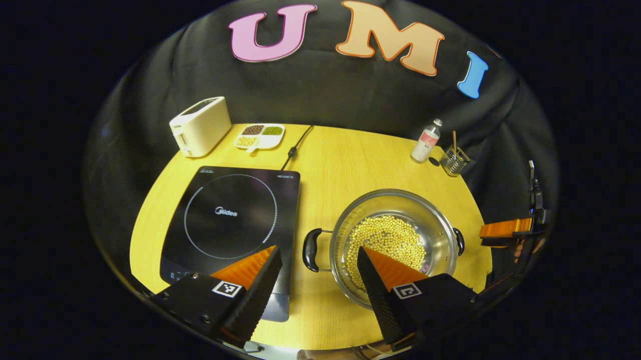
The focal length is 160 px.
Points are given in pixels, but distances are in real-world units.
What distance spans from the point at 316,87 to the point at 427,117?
418mm

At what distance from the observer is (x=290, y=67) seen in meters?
0.352

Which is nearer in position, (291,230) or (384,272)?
(384,272)

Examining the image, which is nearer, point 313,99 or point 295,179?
point 295,179

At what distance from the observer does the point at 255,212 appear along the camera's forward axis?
0.261 metres

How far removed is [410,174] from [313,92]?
41.7 cm

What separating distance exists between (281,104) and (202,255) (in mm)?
523

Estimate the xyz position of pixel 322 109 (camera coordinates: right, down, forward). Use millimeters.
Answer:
(6, -282, 482)

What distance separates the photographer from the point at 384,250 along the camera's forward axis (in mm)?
263

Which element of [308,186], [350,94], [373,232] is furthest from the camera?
[350,94]

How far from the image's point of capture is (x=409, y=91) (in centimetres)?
38.5

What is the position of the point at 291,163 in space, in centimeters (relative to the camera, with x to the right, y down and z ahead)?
(-7.9, -6.2, 41.7)

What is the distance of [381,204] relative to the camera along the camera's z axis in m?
0.294

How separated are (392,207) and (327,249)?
0.161 m

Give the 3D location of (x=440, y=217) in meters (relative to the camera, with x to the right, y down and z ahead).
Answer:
(0.245, 0.079, 0.255)

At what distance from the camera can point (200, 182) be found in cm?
28.4

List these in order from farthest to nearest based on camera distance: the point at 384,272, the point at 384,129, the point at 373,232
1. the point at 384,129
2. the point at 373,232
3. the point at 384,272

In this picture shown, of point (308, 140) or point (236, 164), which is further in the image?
point (308, 140)

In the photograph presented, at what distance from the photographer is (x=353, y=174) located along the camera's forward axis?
1.342ft

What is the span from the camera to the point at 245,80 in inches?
14.72

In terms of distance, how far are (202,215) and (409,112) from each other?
2.242 ft

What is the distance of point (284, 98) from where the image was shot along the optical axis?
44.6cm

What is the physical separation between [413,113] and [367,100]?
0.185 m
